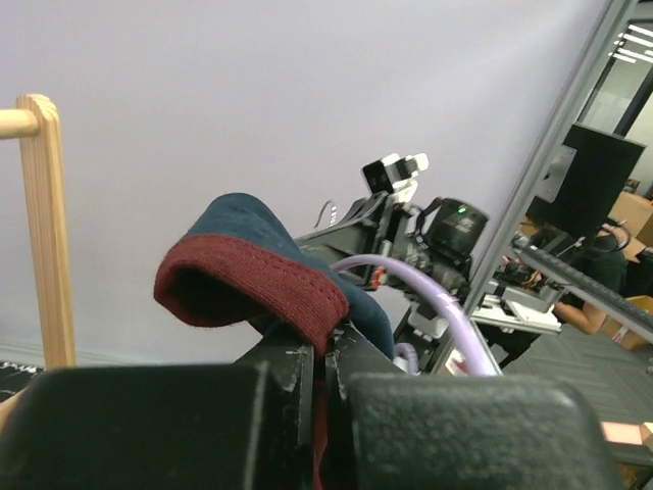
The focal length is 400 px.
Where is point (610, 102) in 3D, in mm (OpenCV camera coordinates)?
(3146, -1626, 4376)

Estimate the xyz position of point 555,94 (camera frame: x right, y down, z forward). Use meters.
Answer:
(0.385, -0.261, 0.665)

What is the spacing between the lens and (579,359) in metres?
2.827

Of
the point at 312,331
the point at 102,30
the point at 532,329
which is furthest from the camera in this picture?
the point at 532,329

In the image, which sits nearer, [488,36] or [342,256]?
[342,256]

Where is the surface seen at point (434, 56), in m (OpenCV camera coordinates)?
(0.171, -0.309, 0.635)

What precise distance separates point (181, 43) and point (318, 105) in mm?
234

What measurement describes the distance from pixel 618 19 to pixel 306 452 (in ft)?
2.584

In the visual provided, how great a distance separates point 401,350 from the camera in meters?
0.703

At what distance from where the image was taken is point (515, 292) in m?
0.914

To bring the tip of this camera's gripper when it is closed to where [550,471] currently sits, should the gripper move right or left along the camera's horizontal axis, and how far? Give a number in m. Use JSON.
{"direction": "right", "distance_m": 0.019}

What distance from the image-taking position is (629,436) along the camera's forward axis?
1832 millimetres

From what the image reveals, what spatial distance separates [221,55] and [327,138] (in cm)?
21.2

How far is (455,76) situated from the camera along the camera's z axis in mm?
650

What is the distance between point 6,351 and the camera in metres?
0.816

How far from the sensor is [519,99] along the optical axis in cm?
66.8

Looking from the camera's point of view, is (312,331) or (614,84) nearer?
(312,331)

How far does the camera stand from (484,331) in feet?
4.653

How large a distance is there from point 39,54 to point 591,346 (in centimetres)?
361.1

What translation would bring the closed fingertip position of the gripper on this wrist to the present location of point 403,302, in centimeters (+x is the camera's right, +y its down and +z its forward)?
(16.5, 9.8, 71.3)

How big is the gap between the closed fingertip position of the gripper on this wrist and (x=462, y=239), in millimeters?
330

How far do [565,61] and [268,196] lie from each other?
548mm

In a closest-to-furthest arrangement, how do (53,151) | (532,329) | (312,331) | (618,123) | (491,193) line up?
(312,331) < (53,151) < (491,193) < (532,329) < (618,123)

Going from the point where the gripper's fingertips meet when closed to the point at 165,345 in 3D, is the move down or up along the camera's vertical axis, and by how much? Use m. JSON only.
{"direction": "down", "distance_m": 0.200}

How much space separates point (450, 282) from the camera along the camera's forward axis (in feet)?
1.463

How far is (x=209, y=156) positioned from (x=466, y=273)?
18.80 inches
